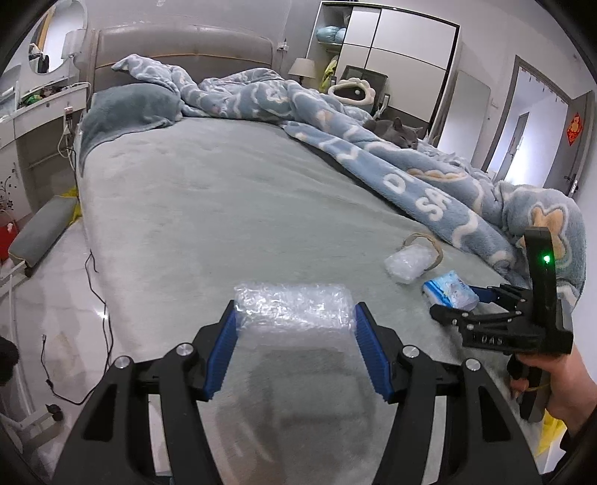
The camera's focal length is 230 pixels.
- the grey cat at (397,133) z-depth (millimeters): 592
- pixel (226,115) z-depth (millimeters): 739
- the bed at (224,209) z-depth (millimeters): 282
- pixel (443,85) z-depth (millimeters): 1313
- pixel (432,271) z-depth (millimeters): 265
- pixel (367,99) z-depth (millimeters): 1541
